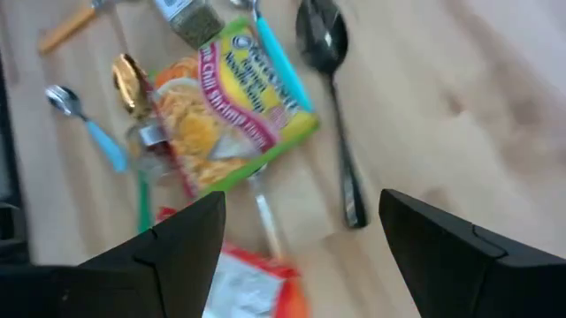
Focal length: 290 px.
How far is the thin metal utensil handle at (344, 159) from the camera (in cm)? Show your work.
Physical size ≈ 12.8 cm
Edge pixels: (329, 81), (358, 228)
Apparent size = √((358 - 329)² + (228 - 81)²) = 150 px
Distance = focal length · physical size / apparent size = 290 · 12.8 / 150 = 24.7 cm
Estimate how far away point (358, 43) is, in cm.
25.6
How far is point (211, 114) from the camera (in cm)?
22.5
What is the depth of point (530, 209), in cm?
20.1
